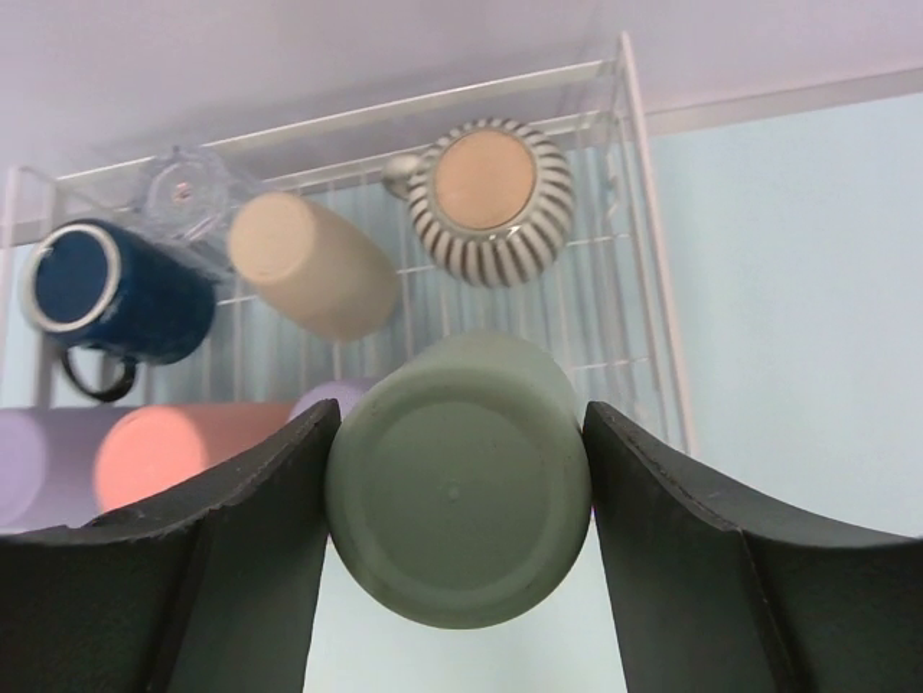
- If a banner gradually covered the image from the top down, which of the salmon cup near (188, 441) or the navy mug near (108, 293) would be hidden first?
- The navy mug
- Would a camera move just long enough to touch the green cup near (459, 498) be too short to touch the navy mug near (108, 293)?
- Yes
- To pan the camera from the tan cup near (310, 266) toward the ribbed mug near (488, 201), which way should it turn, right or left?
- Right
- Does the green cup near (459, 498) fail to be farther from the camera than the navy mug near (108, 293)?
- Yes
- Would turning the camera left swing it away from or toward the tan cup near (310, 266)?
- Toward
- If this photo were rotated 90 degrees counterclockwise, would the navy mug near (108, 293) end up below or above the green cup near (459, 498)?
- Below
